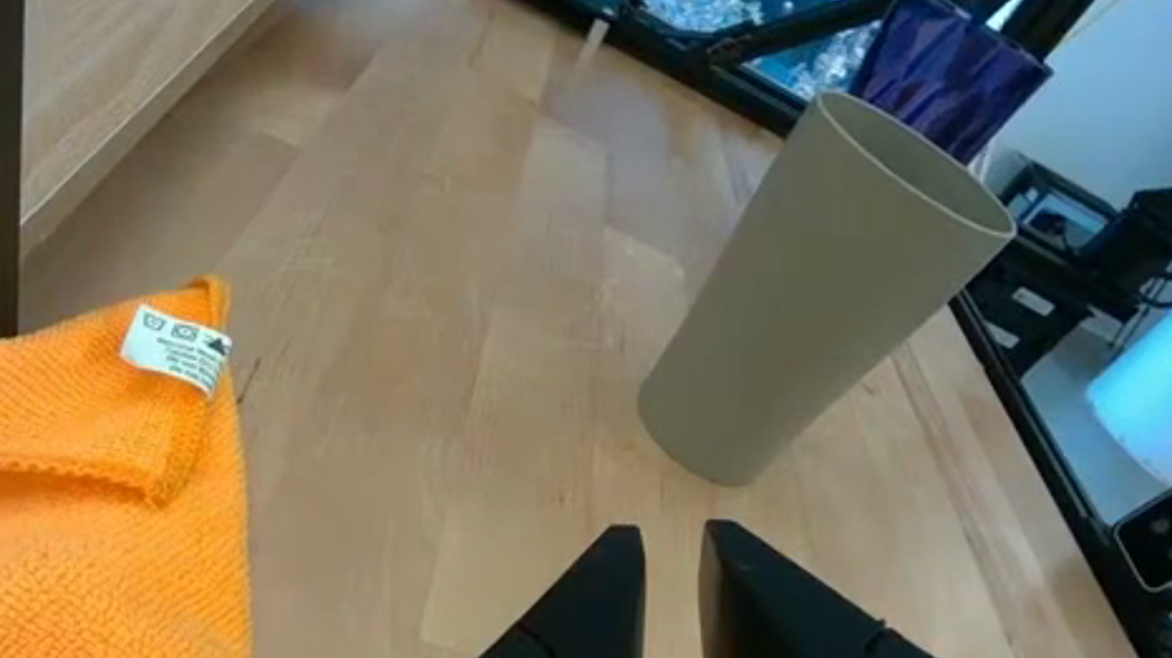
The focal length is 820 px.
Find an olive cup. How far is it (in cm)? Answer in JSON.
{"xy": [820, 293], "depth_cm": 26.0}
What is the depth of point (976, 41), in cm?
43.7
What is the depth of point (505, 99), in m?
0.496
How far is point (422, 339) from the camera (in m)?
0.300
